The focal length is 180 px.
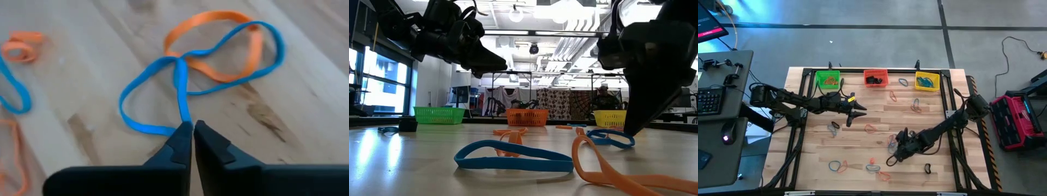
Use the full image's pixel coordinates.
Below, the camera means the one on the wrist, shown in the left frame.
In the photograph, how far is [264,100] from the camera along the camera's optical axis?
0.11m

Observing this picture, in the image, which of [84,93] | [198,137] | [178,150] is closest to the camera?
[178,150]

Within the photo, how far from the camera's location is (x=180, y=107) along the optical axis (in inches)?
4.71

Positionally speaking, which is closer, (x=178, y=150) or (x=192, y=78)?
(x=178, y=150)

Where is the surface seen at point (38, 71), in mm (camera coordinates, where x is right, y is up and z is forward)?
(-125, 23, 157)

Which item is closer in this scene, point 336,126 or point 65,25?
point 336,126

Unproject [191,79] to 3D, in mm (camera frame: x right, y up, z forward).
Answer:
(9, 13, 123)

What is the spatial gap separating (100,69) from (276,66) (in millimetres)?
129

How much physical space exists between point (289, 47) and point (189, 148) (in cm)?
9.3

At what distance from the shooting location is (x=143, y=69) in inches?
5.25

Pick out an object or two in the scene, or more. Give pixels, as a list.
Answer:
- orange rubber band (213, 16)
- blue rubber band (164, 90)

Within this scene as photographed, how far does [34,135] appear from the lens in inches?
6.10

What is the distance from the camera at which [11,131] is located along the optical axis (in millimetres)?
161

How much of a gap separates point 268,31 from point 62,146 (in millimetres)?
180

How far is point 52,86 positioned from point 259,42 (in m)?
0.17

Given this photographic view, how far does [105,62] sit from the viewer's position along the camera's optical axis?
0.463 feet

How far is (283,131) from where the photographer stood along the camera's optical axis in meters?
0.11

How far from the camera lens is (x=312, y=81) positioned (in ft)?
0.35
